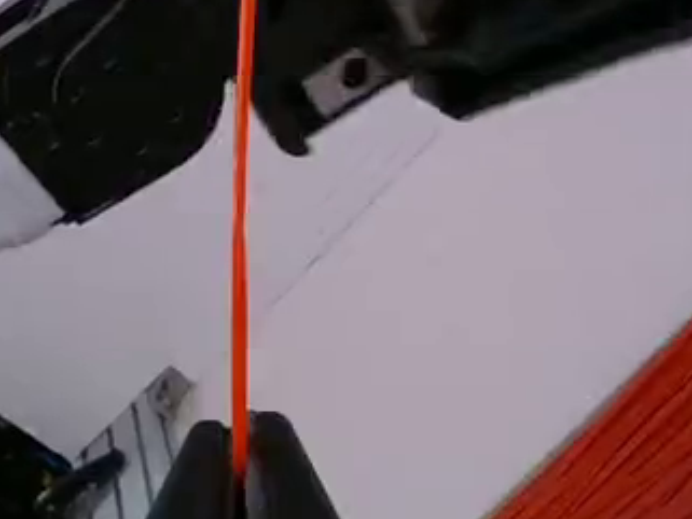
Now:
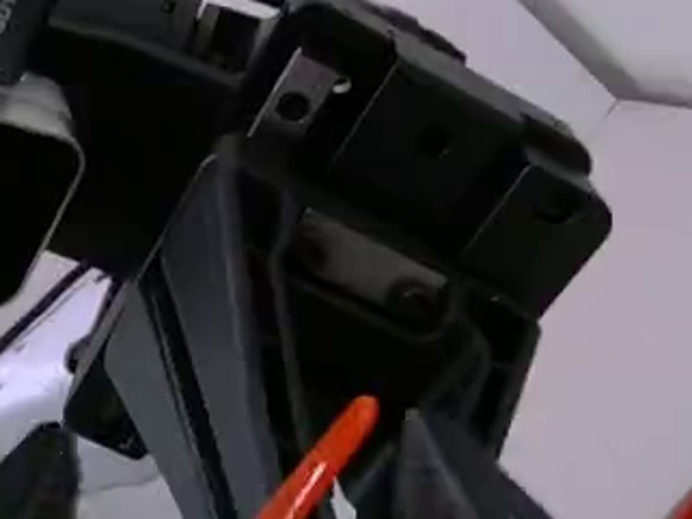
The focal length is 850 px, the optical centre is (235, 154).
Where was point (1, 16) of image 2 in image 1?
moved
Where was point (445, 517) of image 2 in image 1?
on the gripper
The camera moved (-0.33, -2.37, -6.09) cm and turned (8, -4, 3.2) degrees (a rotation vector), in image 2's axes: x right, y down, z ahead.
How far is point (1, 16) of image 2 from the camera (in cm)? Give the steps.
In image 1: it moved, so can't triangulate
Depth ≈ 14.1 cm
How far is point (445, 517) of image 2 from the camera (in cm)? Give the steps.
In image 1: it moves with the camera, so can't triangulate
Depth ≈ 7.5 cm
